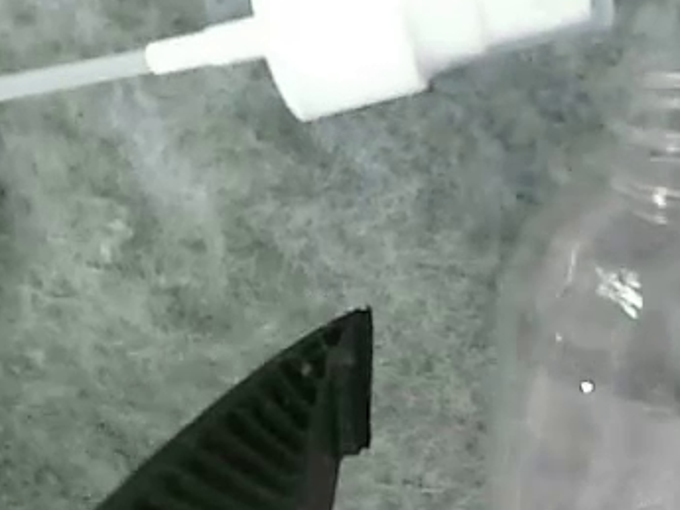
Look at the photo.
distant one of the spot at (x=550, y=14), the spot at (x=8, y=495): the spot at (x=8, y=495)
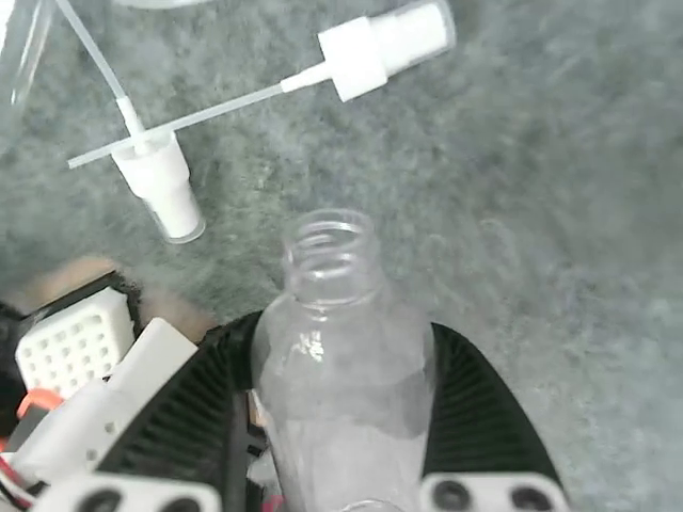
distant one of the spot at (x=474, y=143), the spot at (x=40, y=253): the spot at (x=40, y=253)
